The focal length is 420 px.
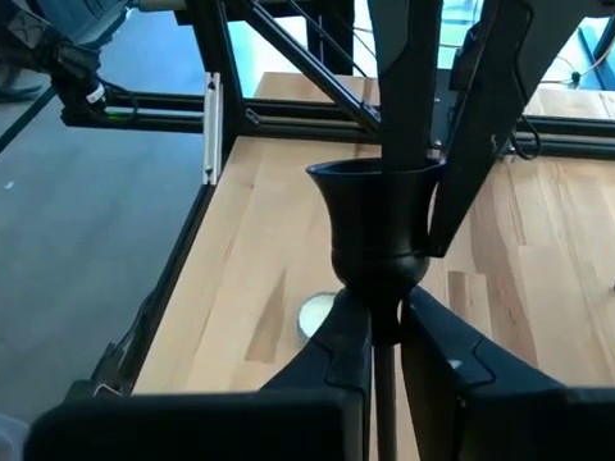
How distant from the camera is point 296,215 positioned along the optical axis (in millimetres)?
573

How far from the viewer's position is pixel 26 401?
1319 millimetres

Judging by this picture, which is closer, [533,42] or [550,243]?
[533,42]

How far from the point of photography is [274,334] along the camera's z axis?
0.461m

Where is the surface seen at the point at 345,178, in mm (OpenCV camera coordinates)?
(9, -12, 94)

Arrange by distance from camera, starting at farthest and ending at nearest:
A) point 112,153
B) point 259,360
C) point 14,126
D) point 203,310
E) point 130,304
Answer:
point 14,126, point 112,153, point 130,304, point 203,310, point 259,360

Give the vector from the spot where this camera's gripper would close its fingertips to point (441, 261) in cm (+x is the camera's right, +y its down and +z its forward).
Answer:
(14.6, 2.0, 39.5)

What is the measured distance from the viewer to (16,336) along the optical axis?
4.812 feet

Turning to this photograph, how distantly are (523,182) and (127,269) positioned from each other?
1427mm

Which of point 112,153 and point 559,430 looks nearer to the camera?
point 559,430

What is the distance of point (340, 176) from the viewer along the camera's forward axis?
0.310 ft

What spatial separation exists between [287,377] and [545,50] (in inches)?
3.00

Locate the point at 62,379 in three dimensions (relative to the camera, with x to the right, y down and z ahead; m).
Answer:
(-0.753, 0.462, 1.351)

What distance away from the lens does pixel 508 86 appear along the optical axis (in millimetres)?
79

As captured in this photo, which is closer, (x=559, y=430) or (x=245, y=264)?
(x=559, y=430)

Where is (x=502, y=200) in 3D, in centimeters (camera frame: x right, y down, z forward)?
(27.5, -4.2, 55.6)

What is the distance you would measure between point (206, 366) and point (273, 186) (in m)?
0.274

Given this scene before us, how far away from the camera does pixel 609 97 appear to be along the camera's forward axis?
676mm

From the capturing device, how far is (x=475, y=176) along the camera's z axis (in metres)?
0.086

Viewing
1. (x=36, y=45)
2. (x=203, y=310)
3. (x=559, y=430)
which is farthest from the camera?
(x=36, y=45)

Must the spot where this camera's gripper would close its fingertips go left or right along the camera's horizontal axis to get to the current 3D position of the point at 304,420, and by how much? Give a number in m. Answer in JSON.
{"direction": "left", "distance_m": 0.022}

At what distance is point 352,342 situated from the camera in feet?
0.238

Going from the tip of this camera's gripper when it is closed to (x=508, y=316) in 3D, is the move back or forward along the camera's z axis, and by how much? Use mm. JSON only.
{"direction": "forward", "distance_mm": 339}

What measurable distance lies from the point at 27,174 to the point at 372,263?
2.294 m

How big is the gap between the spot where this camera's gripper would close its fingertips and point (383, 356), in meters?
0.014

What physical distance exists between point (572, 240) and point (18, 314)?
5.572 feet

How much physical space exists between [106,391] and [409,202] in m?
0.397
